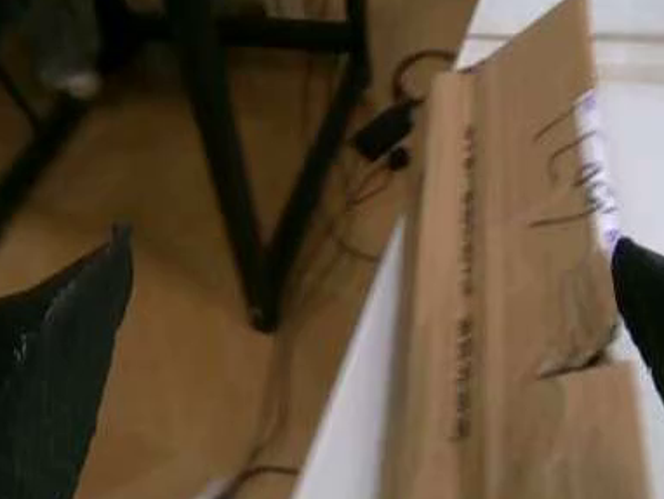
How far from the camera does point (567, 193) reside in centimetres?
21.8

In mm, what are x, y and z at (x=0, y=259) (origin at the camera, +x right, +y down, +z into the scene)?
(-927, 21, 1537)

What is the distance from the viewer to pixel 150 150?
5.600 ft

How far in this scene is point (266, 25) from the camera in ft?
5.621

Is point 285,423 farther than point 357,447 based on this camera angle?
Yes

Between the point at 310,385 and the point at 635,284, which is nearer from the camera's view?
the point at 635,284

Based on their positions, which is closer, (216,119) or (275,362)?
(216,119)

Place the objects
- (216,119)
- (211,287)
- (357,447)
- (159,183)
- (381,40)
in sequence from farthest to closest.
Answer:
1. (381,40)
2. (159,183)
3. (211,287)
4. (216,119)
5. (357,447)

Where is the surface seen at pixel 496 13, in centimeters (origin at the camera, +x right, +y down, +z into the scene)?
(12.0, -13.0, 41.4)

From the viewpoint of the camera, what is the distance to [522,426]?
17.8 cm

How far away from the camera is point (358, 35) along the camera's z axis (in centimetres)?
161.3

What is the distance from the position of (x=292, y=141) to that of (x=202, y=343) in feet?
1.814

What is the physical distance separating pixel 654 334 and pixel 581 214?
104 millimetres

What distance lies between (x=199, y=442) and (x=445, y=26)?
1254mm

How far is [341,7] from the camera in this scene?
201.6 cm

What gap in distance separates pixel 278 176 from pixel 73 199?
0.623 m

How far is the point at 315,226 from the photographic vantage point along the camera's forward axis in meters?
1.435

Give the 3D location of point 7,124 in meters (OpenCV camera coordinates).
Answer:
(-1.128, -0.327, 1.907)

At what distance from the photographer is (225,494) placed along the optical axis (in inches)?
42.50

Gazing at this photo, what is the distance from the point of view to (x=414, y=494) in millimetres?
197

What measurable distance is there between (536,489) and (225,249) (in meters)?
1.319

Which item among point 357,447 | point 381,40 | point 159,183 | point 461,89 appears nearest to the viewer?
point 357,447

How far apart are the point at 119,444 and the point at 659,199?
1133 millimetres
